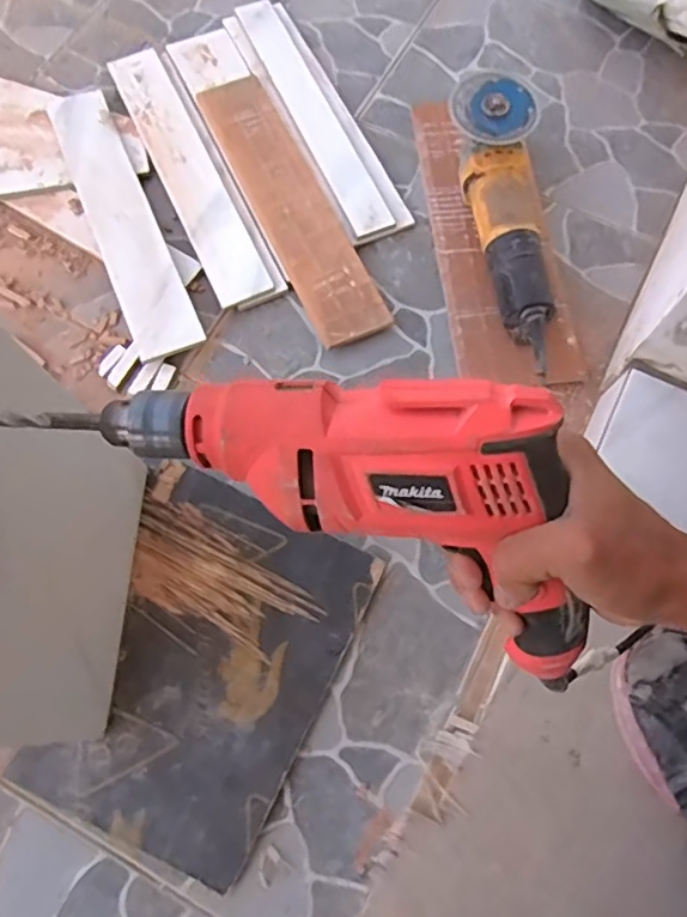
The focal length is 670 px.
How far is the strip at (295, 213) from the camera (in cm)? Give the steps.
Opposite edges: (226, 84), (363, 339)
Real size ~ 33.1 cm
Size in pixels = sqrt((363 - 226)**2 + (339 - 84)**2) = 289 px
Depth = focal length * real size / size in pixels = 670 * 33.1 / 289 = 76.7 cm
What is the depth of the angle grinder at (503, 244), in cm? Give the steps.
Opposite edges: (505, 76), (542, 378)
Real size ~ 32.3 cm
Size in pixels = sqrt((542 - 505)**2 + (378 - 76)**2) = 304 px
Depth = focal length * real size / size in pixels = 670 * 32.3 / 304 = 71.2 cm
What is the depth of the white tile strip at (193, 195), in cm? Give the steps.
Opposite edges: (129, 55), (252, 302)
Real size ~ 32.3 cm
Size in pixels = sqrt((252 - 129)**2 + (302 - 55)**2) = 276 px
Depth = focal length * real size / size in pixels = 670 * 32.3 / 276 = 78.4 cm
